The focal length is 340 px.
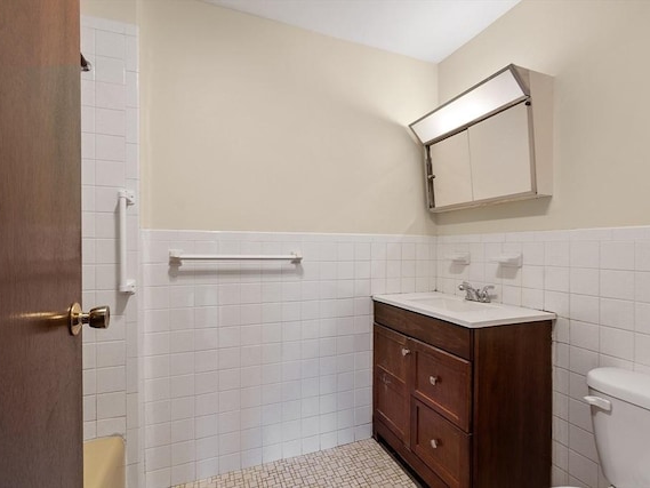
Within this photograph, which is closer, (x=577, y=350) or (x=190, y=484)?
(x=577, y=350)

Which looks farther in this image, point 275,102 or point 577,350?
point 275,102

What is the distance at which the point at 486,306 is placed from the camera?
1.75 meters

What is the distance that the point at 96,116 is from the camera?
1.52 meters

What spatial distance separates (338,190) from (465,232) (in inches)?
32.1

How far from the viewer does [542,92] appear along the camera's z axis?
155cm

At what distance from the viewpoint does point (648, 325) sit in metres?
1.22

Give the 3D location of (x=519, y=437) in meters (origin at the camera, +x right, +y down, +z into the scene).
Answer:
(0.83, 0.82, 1.44)

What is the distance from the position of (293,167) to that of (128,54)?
907 millimetres

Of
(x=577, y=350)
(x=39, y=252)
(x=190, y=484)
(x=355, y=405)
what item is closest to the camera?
(x=39, y=252)

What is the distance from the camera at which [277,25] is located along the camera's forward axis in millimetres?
1919

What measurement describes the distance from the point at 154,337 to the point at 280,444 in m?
0.90

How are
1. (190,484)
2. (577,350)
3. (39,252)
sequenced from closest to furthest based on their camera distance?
(39,252)
(577,350)
(190,484)

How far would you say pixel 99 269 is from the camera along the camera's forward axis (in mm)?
1527

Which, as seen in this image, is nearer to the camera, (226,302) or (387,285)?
(226,302)

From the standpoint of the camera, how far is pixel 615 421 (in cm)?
113

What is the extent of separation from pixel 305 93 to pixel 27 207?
1.69m

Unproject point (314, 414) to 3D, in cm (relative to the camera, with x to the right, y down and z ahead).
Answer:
(-6, 98, 198)

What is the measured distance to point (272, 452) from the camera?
1.89 m

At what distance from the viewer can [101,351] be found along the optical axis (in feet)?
5.04

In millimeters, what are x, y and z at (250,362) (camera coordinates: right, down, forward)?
(-397, 638, 1850)

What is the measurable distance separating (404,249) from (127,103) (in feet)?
5.54

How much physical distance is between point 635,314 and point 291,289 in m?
1.51
